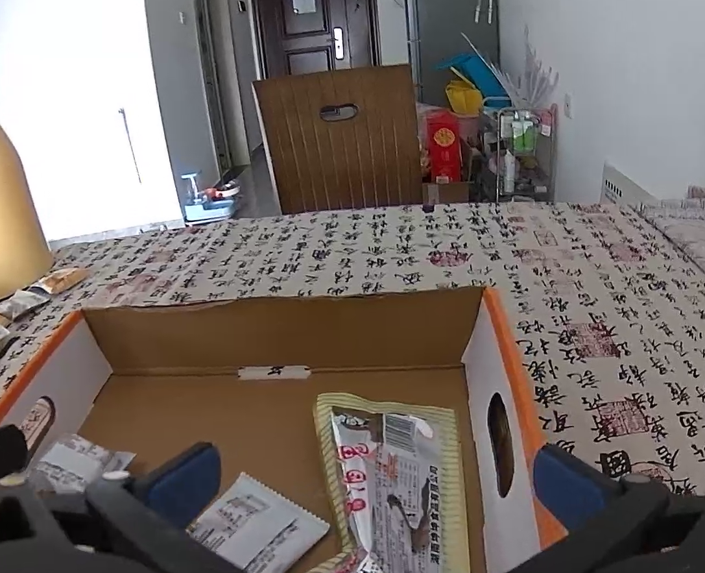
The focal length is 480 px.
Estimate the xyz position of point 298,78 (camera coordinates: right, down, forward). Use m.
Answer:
(-0.138, -0.515, 1.115)

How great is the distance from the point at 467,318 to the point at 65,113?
9.886 feet

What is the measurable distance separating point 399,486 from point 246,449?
11.3cm

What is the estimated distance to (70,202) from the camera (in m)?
2.732

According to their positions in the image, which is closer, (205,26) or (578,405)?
(578,405)

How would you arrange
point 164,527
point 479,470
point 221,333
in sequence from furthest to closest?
1. point 221,333
2. point 479,470
3. point 164,527

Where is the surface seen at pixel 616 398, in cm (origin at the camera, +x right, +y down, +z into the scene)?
(18.9, 7.7, 30.3)

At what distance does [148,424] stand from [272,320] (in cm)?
12.5

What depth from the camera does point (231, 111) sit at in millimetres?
3715

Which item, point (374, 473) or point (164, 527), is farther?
point (374, 473)

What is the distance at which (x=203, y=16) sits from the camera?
123.28 inches

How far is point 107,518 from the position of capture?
2.64 inches

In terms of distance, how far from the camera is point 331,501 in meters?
0.247

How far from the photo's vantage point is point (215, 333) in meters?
0.356

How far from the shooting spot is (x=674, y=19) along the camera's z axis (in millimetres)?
851

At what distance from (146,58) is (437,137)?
1.710 m

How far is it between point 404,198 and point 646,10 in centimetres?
87.9

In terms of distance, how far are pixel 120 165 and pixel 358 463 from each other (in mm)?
2883

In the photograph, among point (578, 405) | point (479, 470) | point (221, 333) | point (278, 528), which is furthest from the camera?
point (221, 333)

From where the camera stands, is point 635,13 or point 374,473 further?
point 635,13

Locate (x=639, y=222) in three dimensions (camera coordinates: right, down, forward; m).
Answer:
(0.389, -0.096, 0.575)

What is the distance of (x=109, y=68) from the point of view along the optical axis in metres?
2.334

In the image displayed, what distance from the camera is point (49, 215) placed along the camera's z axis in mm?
2771
